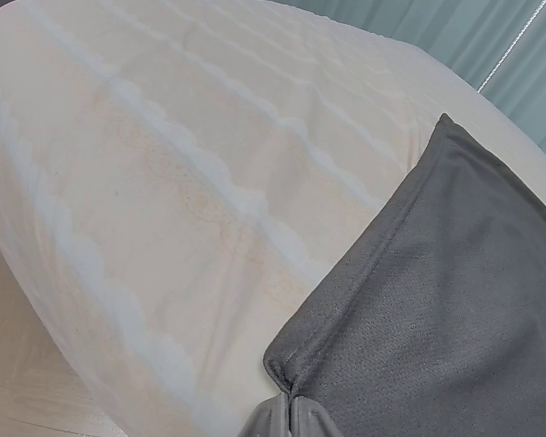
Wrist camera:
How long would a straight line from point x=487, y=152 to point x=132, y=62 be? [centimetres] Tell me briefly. 38.2 cm
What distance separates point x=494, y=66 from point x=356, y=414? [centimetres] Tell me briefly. Looks like 173.9 cm.
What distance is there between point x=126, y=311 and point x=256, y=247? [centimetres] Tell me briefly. About 6.1 cm.
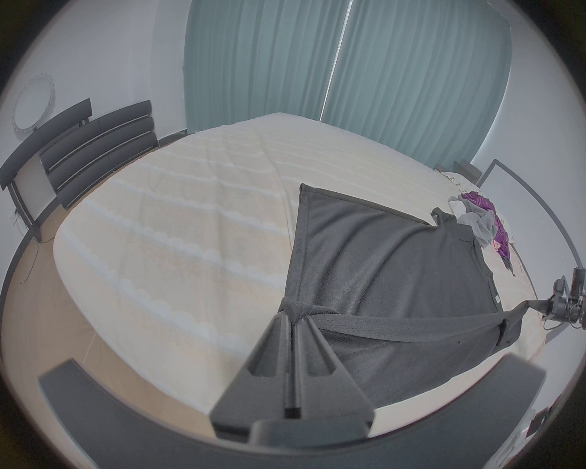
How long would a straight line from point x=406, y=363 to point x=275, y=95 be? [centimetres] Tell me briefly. 185.5 cm
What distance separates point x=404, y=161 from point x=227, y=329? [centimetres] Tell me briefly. Looks like 114.4 cm.
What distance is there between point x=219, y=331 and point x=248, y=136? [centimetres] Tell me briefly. About 57.2 cm.
